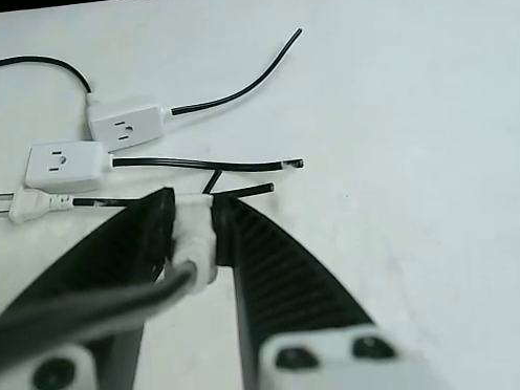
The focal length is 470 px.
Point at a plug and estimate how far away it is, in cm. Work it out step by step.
Location: (130, 122)
Endpoints: (88, 122), (164, 125)
Size in pixels = √((164 - 88)² + (125 - 122)²) = 76 px
Physical size ≈ 5.1 cm
Distance = focal length × physical size / size in pixels = 470 × 5.1 / 76 = 31.5 cm
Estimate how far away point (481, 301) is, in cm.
24.9
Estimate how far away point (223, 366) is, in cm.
24.1
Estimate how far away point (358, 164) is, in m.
0.31
